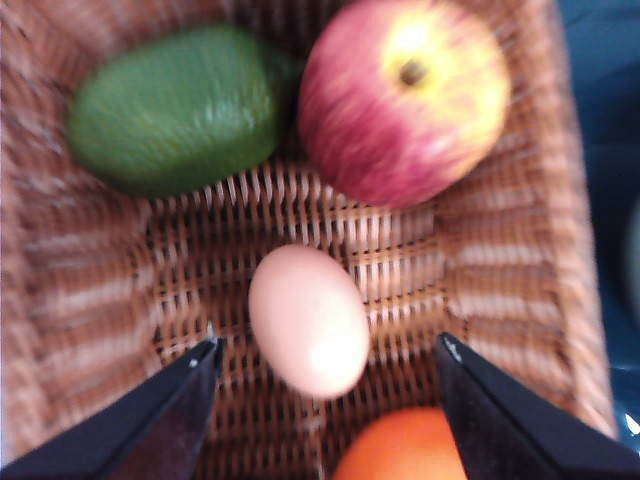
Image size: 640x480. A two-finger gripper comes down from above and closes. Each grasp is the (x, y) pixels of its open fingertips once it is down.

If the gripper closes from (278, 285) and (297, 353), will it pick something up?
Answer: No

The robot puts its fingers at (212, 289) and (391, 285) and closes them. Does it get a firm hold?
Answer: Yes

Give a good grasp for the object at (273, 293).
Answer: [[226, 322], [380, 307]]

